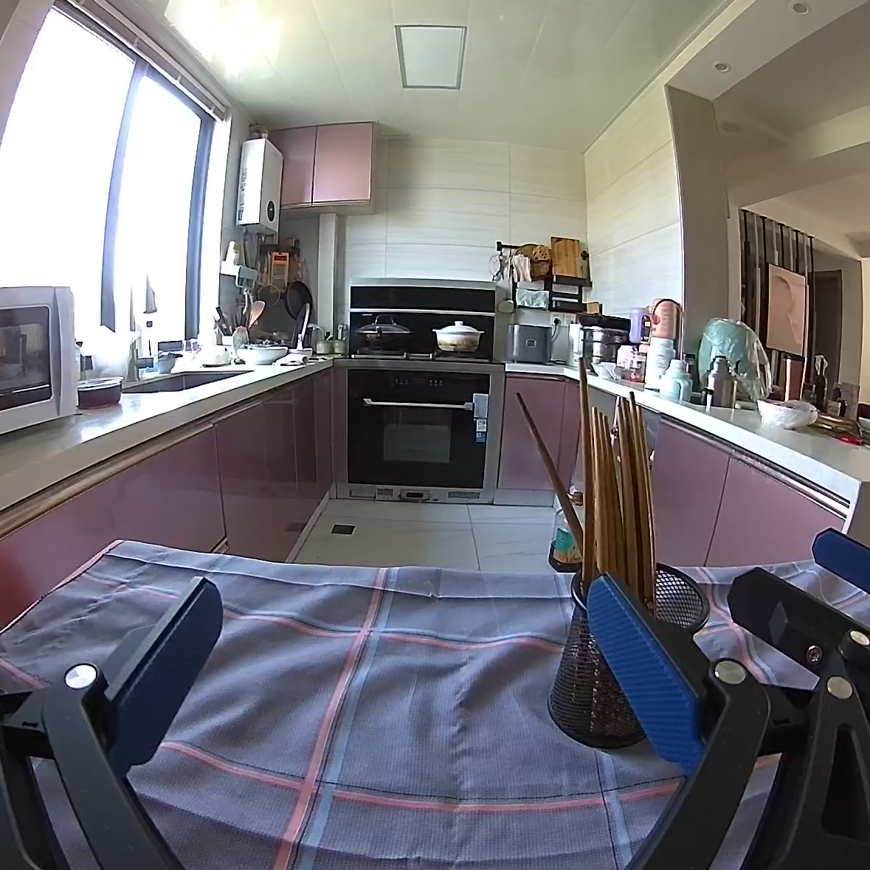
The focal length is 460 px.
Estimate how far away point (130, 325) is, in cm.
130.9
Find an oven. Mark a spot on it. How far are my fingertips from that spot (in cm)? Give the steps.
Where the fingertips would meet: pixel (403, 568), depth ≈ 13.1 cm
Oven: pixel (423, 430), depth ≈ 242.1 cm
Forward = object depth - fingertip depth = 242.1 - 13.1 = 229.0 cm
Right of the fingertips ≈ 10.4 cm
Down from the fingertips ≈ -13.5 cm
Total distance = sqrt(forward^2 + right^2 + down^2) = sqrt(229.0^2 + 10.4^2 + (-13.5)^2) = 229.6 cm
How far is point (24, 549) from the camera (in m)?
0.415
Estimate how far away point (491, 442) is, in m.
2.400
